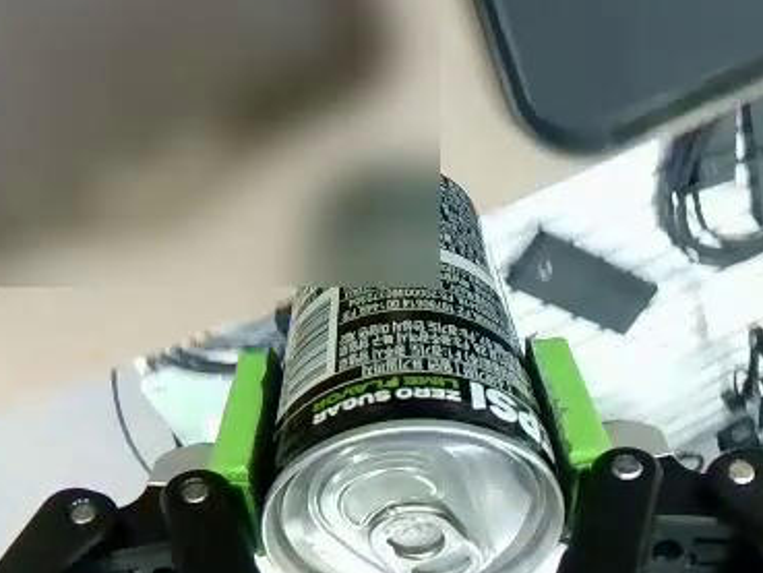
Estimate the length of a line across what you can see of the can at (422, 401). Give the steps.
True span ≈ 4.3 cm
Opposite edges: (275, 446), (525, 371)
Span in pixels = √((525 - 275)² + (446 - 371)²) = 261 px
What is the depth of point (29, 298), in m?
0.418
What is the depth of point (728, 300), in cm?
73.8
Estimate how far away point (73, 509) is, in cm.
9.6
